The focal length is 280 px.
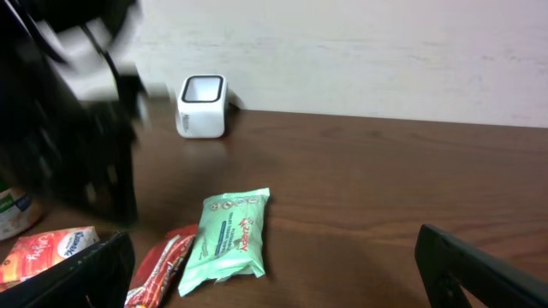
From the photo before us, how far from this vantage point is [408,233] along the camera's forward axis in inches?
12.45

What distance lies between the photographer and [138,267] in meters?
0.28

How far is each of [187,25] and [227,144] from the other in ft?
0.90

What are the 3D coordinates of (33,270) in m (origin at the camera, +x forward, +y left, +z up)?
(0.256, 0.221, -0.110)

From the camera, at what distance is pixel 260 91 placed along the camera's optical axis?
2.015 ft

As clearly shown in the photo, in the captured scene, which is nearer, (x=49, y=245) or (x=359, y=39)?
(x=49, y=245)

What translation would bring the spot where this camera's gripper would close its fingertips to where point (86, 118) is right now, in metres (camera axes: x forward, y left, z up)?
(0.101, 0.132, 0.059)

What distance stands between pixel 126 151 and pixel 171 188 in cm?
19.2

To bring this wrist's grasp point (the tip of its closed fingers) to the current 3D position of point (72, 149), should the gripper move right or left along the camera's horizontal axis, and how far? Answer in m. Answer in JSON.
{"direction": "left", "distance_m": 0.132}

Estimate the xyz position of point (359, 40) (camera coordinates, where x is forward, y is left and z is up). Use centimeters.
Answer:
(52.7, -16.7, 21.4)

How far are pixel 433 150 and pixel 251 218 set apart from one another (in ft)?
1.17

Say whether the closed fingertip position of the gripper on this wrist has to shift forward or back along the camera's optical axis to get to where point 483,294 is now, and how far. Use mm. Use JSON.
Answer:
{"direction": "back", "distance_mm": 29}

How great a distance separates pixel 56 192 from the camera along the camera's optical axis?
177mm

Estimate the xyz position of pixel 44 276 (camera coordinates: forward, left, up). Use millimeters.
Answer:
(64, 53, -29)

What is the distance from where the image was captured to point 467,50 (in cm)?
50.1

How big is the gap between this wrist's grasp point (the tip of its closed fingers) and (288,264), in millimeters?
208

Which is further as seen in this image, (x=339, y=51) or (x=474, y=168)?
(x=339, y=51)

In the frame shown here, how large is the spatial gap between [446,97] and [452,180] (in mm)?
228

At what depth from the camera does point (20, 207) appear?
0.32m

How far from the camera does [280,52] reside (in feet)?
1.85

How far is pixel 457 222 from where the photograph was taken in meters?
0.33

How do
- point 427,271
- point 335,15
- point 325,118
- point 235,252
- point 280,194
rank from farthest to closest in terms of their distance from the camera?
point 325,118, point 335,15, point 280,194, point 235,252, point 427,271

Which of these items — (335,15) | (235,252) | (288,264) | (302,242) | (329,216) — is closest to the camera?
(235,252)

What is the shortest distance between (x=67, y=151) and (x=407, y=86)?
56.5 cm

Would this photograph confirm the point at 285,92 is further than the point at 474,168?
Yes

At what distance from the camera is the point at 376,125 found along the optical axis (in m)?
0.56

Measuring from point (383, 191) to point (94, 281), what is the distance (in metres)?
0.37
